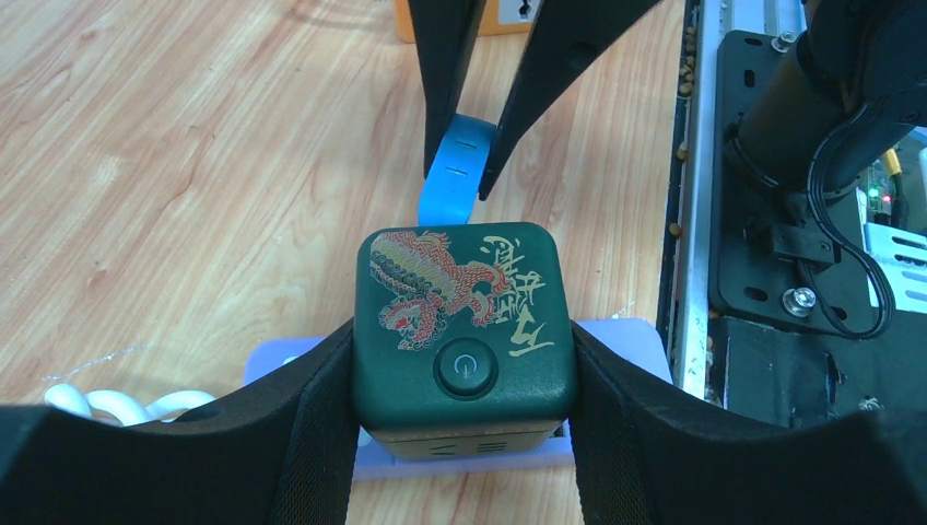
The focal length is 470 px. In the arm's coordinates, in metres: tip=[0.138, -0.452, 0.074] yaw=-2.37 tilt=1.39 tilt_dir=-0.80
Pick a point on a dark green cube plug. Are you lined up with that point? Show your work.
Dark green cube plug: pixel (465, 387)
Where the gripper would land if it went straight down: (469, 325)
Offset right in the image ≈ 0.000 m
Offset up in the image ≈ -0.028 m
Image right, in the arm's axes = (cos(yaw), sin(yaw)) = (cos(-2.37), sin(-2.37)) = (-0.717, -0.697)
Image up, in the arm's axes = (-sin(yaw), cos(yaw)) = (0.697, -0.717)
Move = offset right × image right + offset up × image up = 0.000 × (-0.717, -0.697) + (-0.028) × (0.697, -0.717) = (-0.020, 0.020) m
New position = tip + move = (0.138, -0.452) + (-0.020, 0.020) = (0.118, -0.432) m
Length of the move = √((-0.020)² + 0.020²) = 0.028 m
Lined up (within 0.02 m)? 0.028 ≥ 0.02, so no
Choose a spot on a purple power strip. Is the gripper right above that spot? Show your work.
Purple power strip: pixel (629, 336)
Where the gripper would land if it went straight down: (469, 325)
Offset right in the image ≈ 0.061 m
Offset up in the image ≈ 0.010 m, ignoring height (the point only appears below the landing spot because of the viewpoint)
Image right, in the arm's axes = (cos(yaw), sin(yaw)) = (cos(-2.37), sin(-2.37)) = (-0.717, -0.697)
Image up, in the arm's axes = (-sin(yaw), cos(yaw)) = (0.697, -0.717)
Move = offset right × image right + offset up × image up = 0.061 × (-0.717, -0.697) + 0.010 × (0.697, -0.717) = (-0.037, -0.050) m
New position = tip + move = (0.138, -0.452) + (-0.037, -0.050) = (0.101, -0.502) m
Length of the move = √((-0.037)² + (-0.050)²) = 0.062 m
Lined up (within 0.02 m)? 0.062 ≥ 0.02, so no
